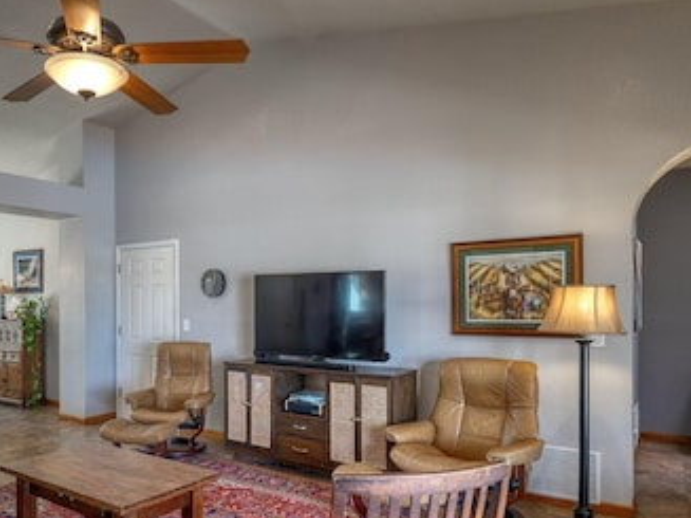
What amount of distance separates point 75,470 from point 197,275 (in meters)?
2.99

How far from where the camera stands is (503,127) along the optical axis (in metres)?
4.42

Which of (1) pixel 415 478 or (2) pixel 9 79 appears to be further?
(2) pixel 9 79

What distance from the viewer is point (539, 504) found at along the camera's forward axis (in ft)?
13.5

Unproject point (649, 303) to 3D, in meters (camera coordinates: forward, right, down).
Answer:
(6.42, 2.91, 0.50)

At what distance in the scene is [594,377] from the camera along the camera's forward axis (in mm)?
4085

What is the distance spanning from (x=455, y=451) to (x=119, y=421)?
261 centimetres

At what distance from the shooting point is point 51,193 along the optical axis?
5343 millimetres

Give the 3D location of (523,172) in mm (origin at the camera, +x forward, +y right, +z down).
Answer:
(4352, 1154, -574)

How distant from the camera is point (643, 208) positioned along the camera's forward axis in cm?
653

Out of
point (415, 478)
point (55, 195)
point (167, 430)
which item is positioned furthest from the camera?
point (55, 195)

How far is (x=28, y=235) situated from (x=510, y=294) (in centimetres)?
637

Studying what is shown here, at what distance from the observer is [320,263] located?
16.2ft

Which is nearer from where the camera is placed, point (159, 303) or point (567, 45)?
point (567, 45)

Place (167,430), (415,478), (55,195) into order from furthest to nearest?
1. (55,195)
2. (167,430)
3. (415,478)

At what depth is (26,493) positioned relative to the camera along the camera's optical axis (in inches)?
104

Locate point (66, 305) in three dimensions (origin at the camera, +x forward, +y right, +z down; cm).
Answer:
(584, -322, 53)

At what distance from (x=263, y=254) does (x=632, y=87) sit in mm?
2922

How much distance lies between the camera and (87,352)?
223 inches

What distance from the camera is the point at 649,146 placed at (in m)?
4.07

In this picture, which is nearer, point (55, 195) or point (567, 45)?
point (567, 45)

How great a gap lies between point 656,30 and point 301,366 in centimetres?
324

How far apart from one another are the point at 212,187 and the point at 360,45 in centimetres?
184
